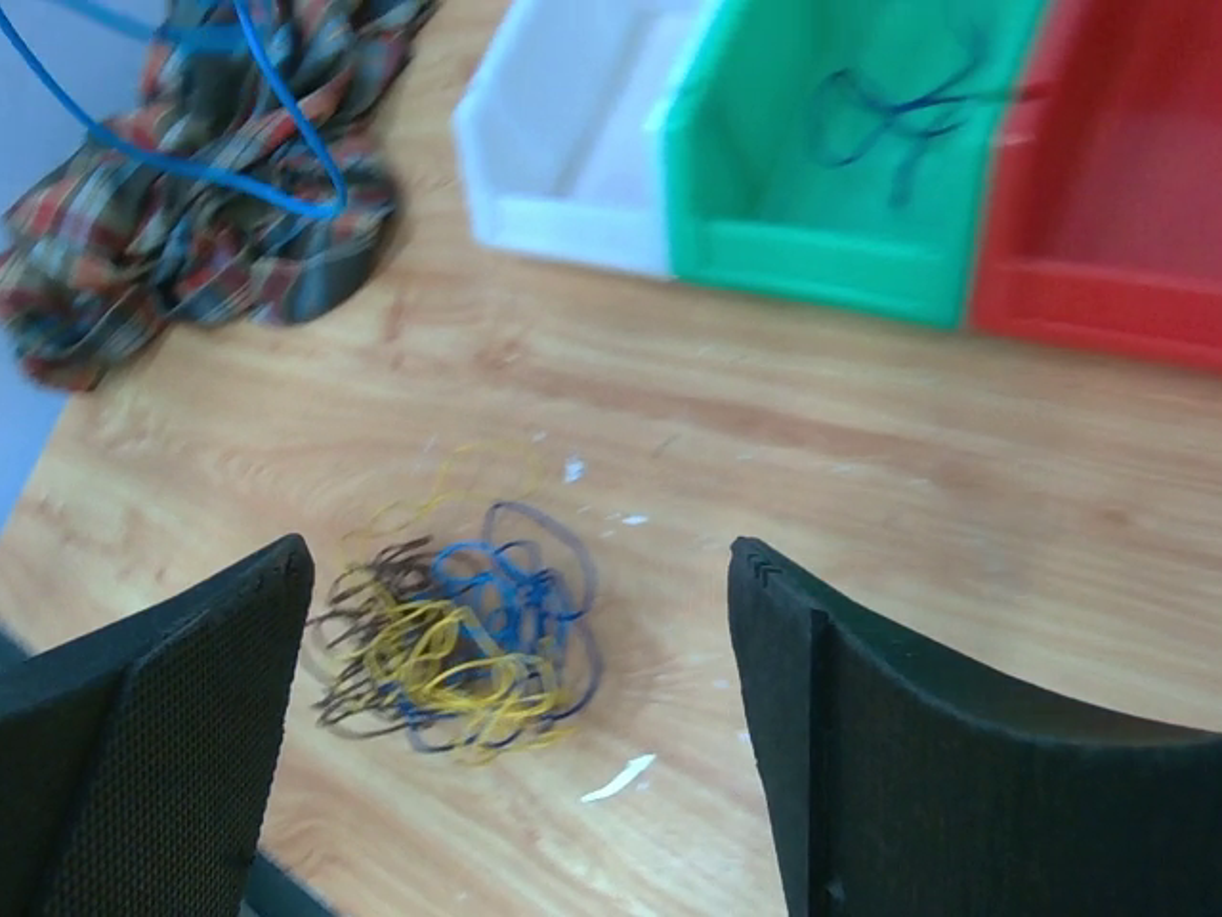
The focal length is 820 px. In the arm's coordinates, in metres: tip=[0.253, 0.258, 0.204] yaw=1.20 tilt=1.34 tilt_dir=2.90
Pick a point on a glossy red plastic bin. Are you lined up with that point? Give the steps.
Glossy red plastic bin: at (1177, 230)
Going straight down, the gripper lands at: (794, 701)
Error right in the picture ~ 0.157 m
Error up in the picture ~ 0.149 m
Picture right, in the arm's axes = (cos(yaw), sin(yaw)) = (cos(1.20), sin(1.20)) = (0.362, 0.932)
Picture up, in the arm's axes = (-sin(yaw), cos(yaw)) = (-0.932, 0.362)
Move = error right * picture right + error up * picture up = 0.157 * (0.362, 0.932) + 0.149 * (-0.932, 0.362) = (-0.082, 0.200) m
Goal = tip + move = (0.253, 0.258) + (-0.082, 0.200) = (0.171, 0.458) m
Distance to move = sqrt((-0.082)**2 + 0.200**2) = 0.216 m
Lined up (within 0.02 m)? 0.216 >= 0.02, so no
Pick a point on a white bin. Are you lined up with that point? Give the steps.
White bin: at (587, 62)
Going straight down, the gripper lands at: (794, 701)
Error right in the picture ~ -0.060 m
Error up in the picture ~ 0.329 m
Picture right, in the arm's axes = (cos(yaw), sin(yaw)) = (cos(1.20), sin(1.20)) = (0.362, 0.932)
Picture up, in the arm's axes = (-sin(yaw), cos(yaw)) = (-0.932, 0.362)
Move = error right * picture right + error up * picture up = -0.060 * (0.362, 0.932) + 0.329 * (-0.932, 0.362) = (-0.328, 0.063) m
Goal = tip + move = (0.253, 0.258) + (-0.328, 0.063) = (-0.075, 0.321) m
Distance to move = sqrt((-0.328)**2 + 0.063**2) = 0.334 m
Lined up (within 0.02 m)? 0.334 >= 0.02, so no
